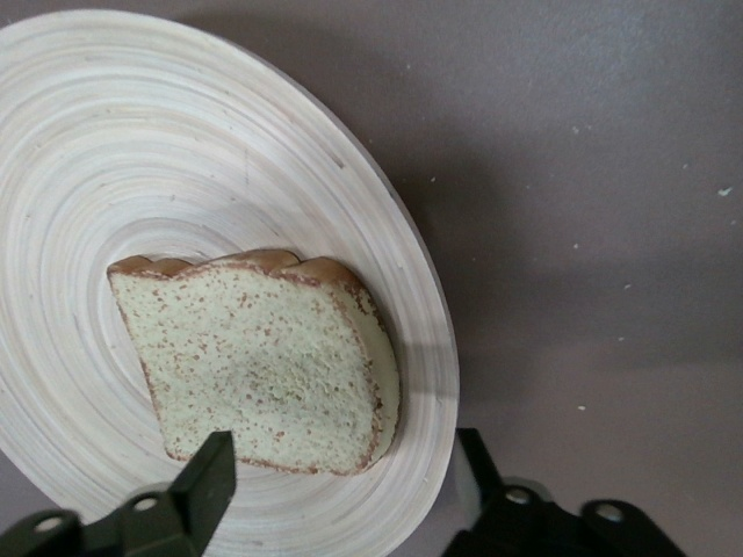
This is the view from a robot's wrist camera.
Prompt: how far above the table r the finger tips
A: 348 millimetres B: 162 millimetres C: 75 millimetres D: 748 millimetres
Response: C

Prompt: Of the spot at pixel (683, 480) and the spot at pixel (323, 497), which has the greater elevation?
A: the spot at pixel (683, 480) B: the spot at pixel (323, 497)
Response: B

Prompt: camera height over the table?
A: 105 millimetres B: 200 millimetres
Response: B

